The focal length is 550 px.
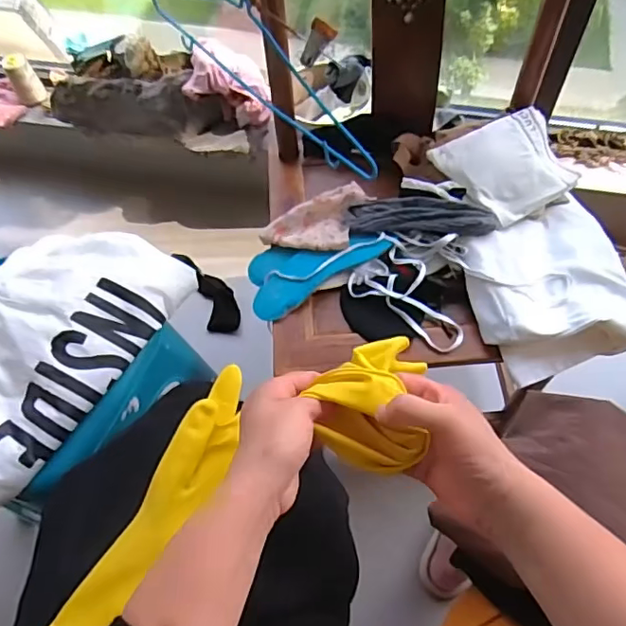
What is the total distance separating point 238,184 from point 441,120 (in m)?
0.472

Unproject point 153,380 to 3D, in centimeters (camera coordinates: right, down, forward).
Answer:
(-21.0, 8.9, 72.6)

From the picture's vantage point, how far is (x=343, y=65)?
1.137 m

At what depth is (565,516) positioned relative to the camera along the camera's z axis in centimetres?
34.9

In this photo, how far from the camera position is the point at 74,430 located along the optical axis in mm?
642

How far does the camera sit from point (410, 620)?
0.912 metres

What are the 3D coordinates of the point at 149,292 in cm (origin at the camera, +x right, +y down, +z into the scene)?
(-21.0, -2.6, 71.2)

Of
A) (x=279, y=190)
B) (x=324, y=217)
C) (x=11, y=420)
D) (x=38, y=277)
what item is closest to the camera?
(x=11, y=420)

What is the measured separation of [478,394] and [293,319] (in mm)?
518

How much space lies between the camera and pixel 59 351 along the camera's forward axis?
2.144ft

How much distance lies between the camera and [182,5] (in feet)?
4.200

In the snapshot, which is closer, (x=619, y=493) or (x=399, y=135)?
(x=619, y=493)

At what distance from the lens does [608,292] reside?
731mm

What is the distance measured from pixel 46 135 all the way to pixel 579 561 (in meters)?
1.402

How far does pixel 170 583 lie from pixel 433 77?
755mm

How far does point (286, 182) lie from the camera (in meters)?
0.930

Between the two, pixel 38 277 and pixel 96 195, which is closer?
pixel 38 277

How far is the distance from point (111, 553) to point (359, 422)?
0.804ft

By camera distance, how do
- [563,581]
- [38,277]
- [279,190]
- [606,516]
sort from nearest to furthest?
[563,581] → [606,516] → [38,277] → [279,190]

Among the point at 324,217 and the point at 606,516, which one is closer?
the point at 606,516

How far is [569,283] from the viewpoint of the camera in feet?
2.421

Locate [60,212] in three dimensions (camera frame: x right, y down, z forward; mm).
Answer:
(-647, -256, 1429)

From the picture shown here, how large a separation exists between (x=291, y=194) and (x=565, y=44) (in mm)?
605
